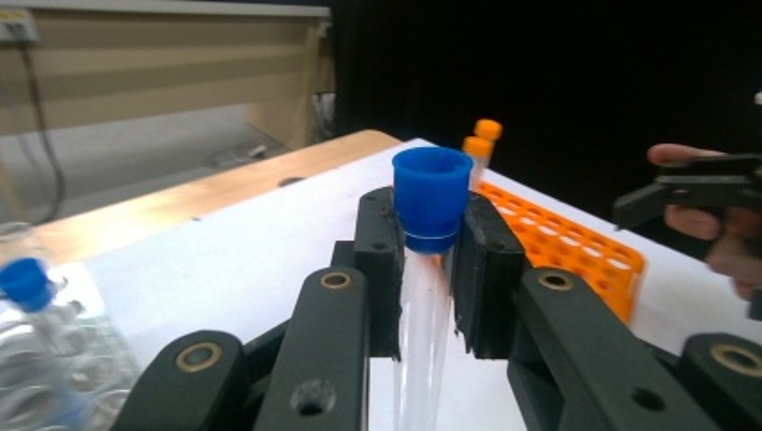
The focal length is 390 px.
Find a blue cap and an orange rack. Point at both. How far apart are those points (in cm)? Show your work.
Blue cap: pixel (435, 202), depth ~ 9.2 cm
Orange rack: pixel (561, 245), depth ~ 37.0 cm
Gap across the image ~ 16.2 cm
Depth gap = 37.0 - 9.2 = 27.8 cm
Straight-line distance = sqrt(gap across the image**2 + depth gap**2) = sqrt(16.2**2 + 27.8**2) = 32.2 cm
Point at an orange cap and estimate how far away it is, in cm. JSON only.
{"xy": [482, 148], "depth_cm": 33.2}
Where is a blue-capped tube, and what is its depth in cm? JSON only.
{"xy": [421, 300], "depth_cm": 10.1}
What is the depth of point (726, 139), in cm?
82.7
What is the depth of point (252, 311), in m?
0.312
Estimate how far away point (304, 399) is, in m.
0.049
